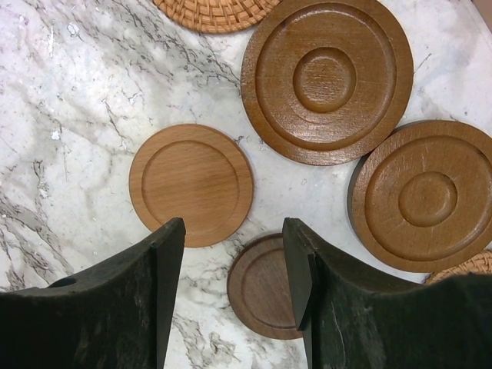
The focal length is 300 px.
For the next grasp on the plain dark brown wooden coaster at column 258, row 291, shift left or shift right?

Right.

Must the end effector translate rightward to align with the woven coaster at column 202, row 15? Answer yes or no.

No.

distance camera the plain dark brown wooden coaster at column 258, row 291
Use cm.

23.2 centimeters.

What's the depth to the woven coaster at column 202, row 15 in cm?

19.1 centimeters.

